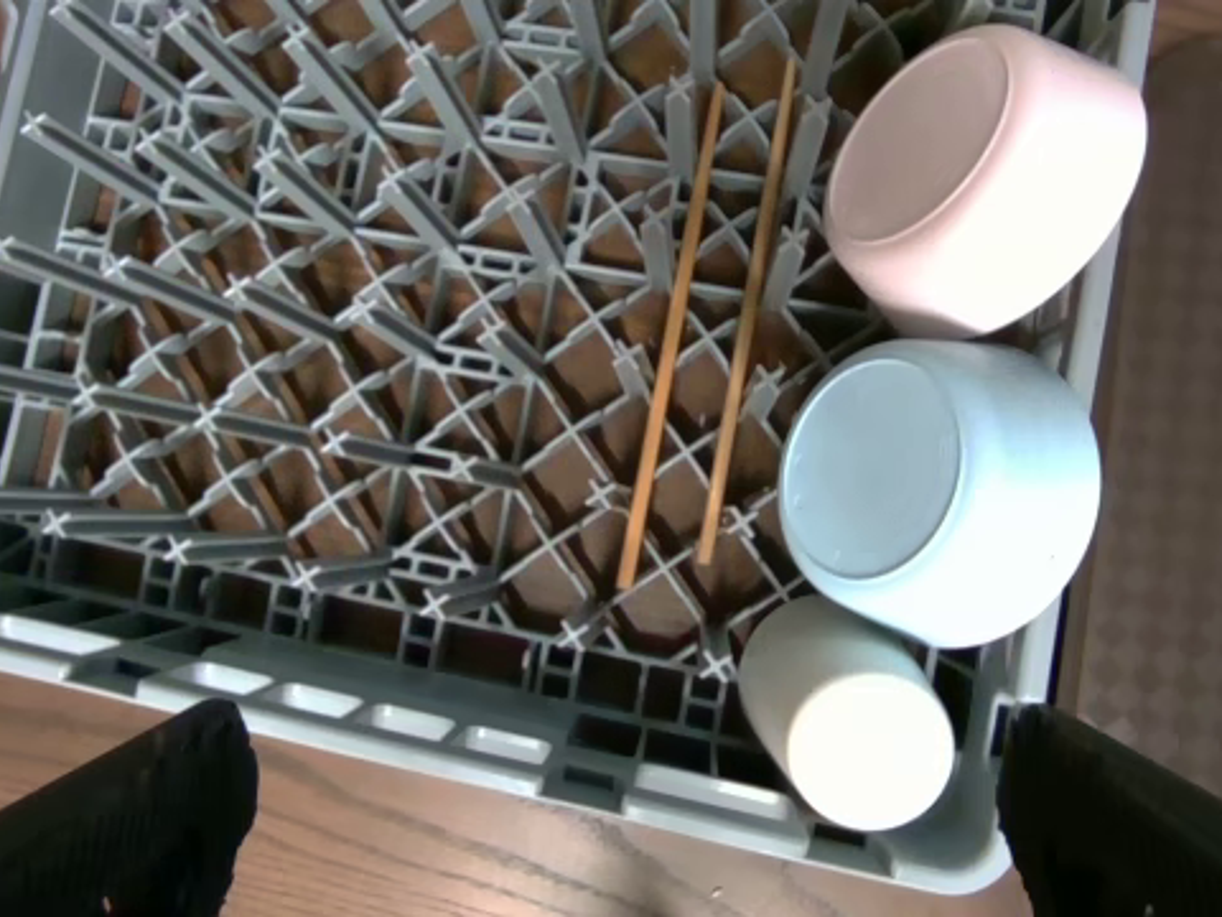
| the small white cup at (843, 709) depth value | 0.281 m |
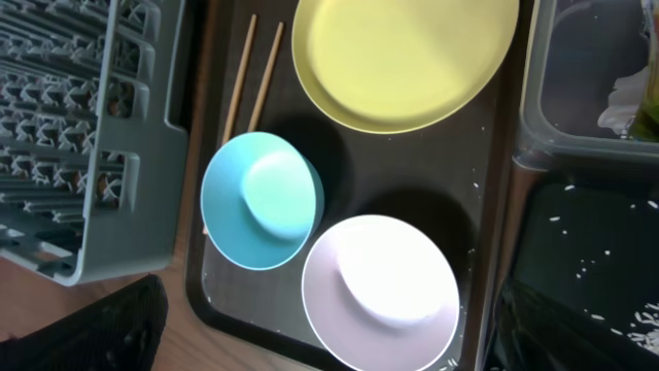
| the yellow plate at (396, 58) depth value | 0.289 m |
